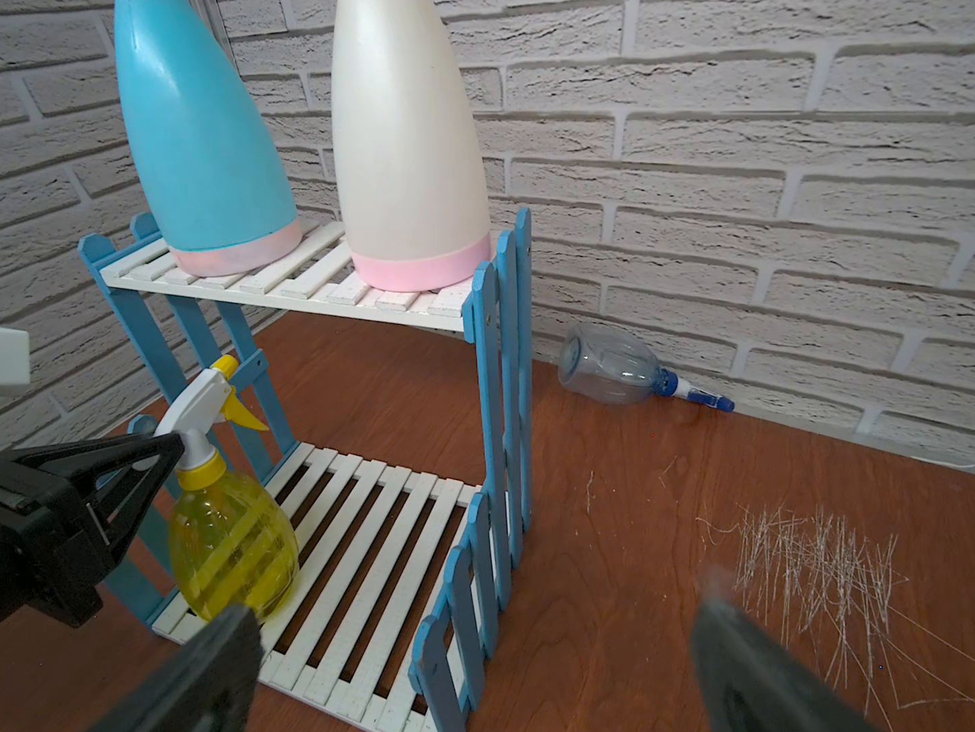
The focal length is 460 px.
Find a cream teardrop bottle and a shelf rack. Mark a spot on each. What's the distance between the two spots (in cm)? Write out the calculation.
Cream teardrop bottle: pixel (410, 170), depth ≈ 23.2 cm
Shelf rack: pixel (369, 499), depth ≈ 50.0 cm
Offset in the image plane ≈ 24.2 cm
Depth offset = 50.0 − 23.2 = 26.8 cm
Straight-line distance = √(offset in the image plane² + depth offset²) = √(24.2² + 26.8²) = 36.1 cm
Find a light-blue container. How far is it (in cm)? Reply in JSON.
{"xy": [211, 170], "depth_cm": 26.8}
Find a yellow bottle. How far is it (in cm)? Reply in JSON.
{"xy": [233, 544], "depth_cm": 35.1}
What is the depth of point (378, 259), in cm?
25.9
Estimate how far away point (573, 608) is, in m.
0.401
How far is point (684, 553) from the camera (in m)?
0.433
